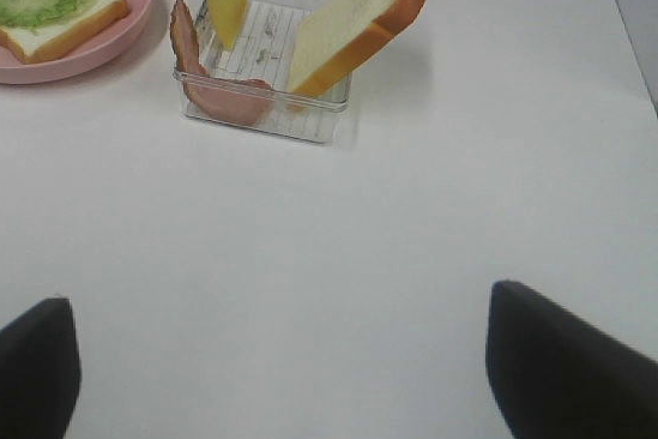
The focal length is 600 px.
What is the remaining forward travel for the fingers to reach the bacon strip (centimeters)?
Around 35.1 cm to go.
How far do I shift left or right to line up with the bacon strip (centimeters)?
That's 1.6 cm left.
